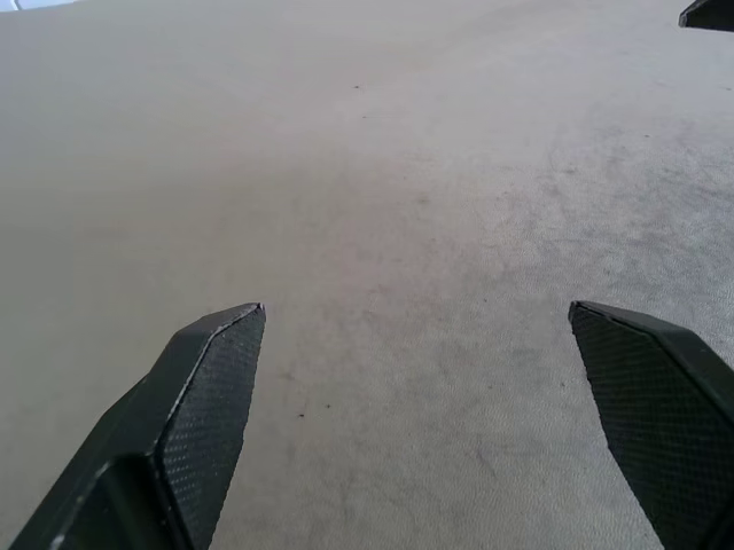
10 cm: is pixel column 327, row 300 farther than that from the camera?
Yes

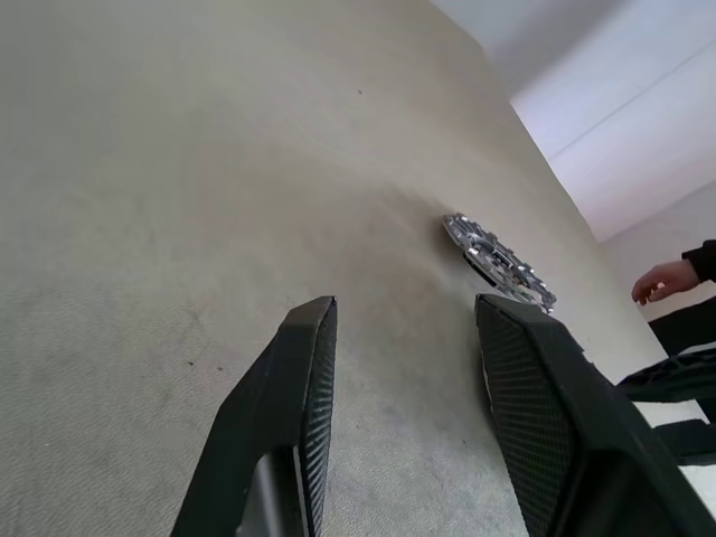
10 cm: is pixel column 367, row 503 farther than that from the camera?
Yes

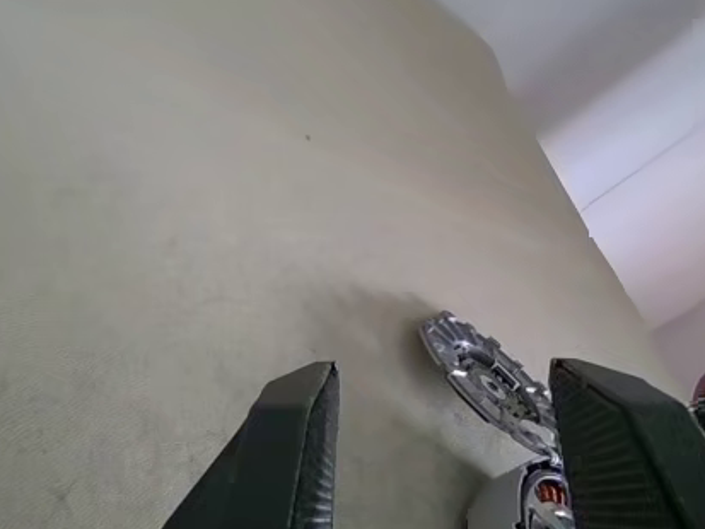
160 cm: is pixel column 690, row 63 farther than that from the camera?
No

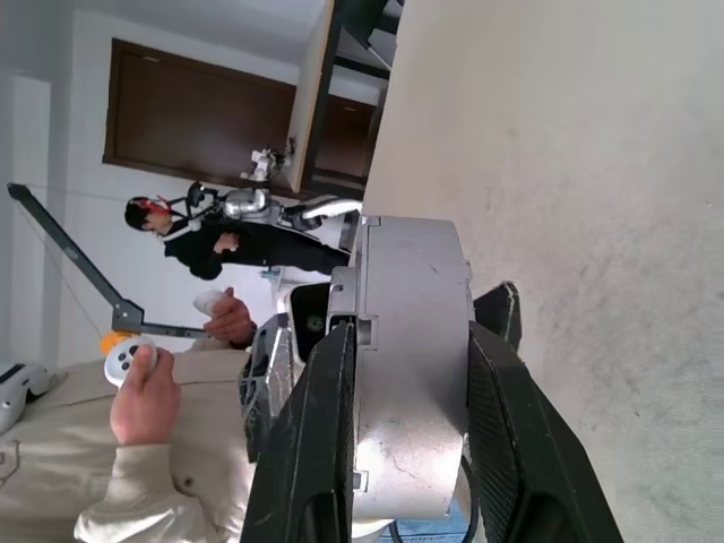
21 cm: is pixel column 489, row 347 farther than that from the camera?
No

